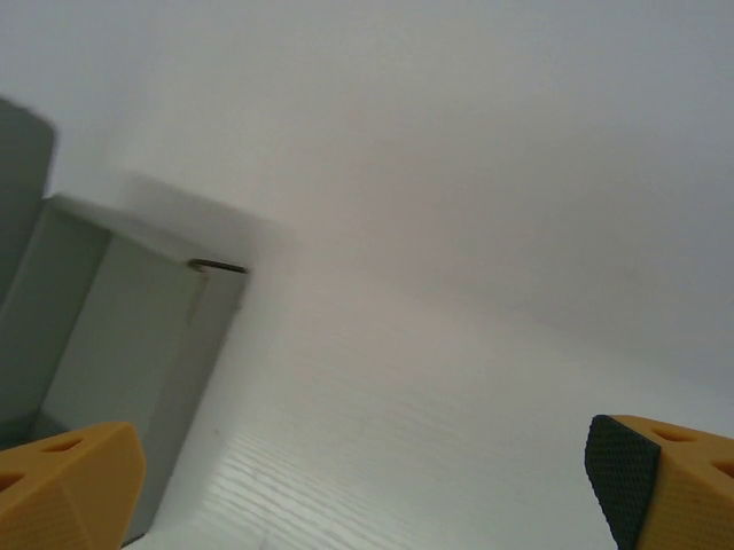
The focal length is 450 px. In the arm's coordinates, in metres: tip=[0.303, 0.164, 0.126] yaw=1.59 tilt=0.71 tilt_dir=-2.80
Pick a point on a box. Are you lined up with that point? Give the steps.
Box: at (108, 332)
Going straight down, the gripper lands at: (439, 406)
Offset right in the image ≈ -0.184 m
Offset up in the image ≈ 0.037 m
Image right, in the arm's axes = (cos(yaw), sin(yaw)) = (cos(1.59), sin(1.59)) = (-0.019, 1.000)
Image up, in the arm's axes = (-sin(yaw), cos(yaw)) = (-1.000, -0.019)
Move = offset right × image right + offset up × image up = -0.184 × (-0.019, 1.000) + 0.037 × (-1.000, -0.019) = (-0.034, -0.185) m
Target = tip + move = (0.303, 0.164) + (-0.034, -0.185) = (0.269, -0.021) m
Distance to move = √((-0.034)² + (-0.185)²) = 0.188 m
Lined up (within 0.02 m)? 0.188 ≥ 0.02, so no
